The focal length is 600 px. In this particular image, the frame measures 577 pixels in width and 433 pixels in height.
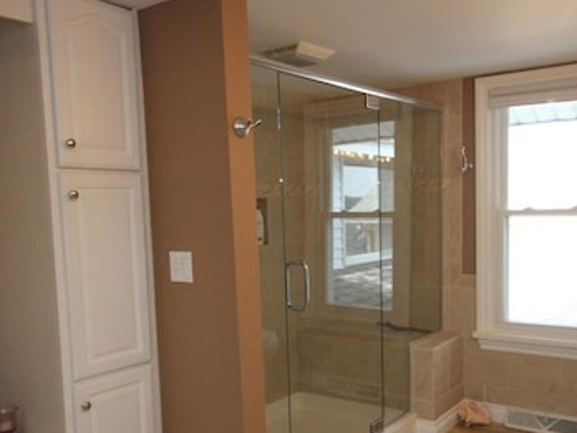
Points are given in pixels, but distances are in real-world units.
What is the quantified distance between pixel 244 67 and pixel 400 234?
1.97 metres

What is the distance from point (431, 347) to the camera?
3.67 metres

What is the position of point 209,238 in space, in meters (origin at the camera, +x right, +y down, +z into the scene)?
(-0.30, 0.09, 2.29)

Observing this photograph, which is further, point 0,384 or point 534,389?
point 534,389

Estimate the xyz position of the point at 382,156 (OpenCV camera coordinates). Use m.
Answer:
(0.59, -0.37, 3.74)

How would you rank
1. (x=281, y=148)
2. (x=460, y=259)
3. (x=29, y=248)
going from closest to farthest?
(x=29, y=248) < (x=281, y=148) < (x=460, y=259)

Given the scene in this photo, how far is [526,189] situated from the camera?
3725mm

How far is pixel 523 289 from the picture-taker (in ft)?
12.4

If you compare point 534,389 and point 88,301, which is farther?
point 534,389

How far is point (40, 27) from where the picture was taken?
2170 mm

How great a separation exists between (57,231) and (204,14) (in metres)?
0.96

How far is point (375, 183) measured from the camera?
3.76 meters

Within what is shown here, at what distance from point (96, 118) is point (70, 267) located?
57 cm

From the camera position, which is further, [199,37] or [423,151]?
[423,151]

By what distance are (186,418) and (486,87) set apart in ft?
8.87

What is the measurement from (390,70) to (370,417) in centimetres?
209

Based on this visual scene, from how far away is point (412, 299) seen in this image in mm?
3972

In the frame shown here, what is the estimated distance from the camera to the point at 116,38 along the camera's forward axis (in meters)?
2.40

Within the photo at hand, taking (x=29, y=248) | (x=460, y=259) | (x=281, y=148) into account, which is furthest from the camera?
(x=460, y=259)

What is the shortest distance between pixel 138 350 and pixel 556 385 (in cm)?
260

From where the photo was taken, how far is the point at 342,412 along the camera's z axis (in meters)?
3.57

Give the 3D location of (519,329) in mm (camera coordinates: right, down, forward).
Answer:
(1489, 725, 3721)

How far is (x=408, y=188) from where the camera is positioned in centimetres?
392
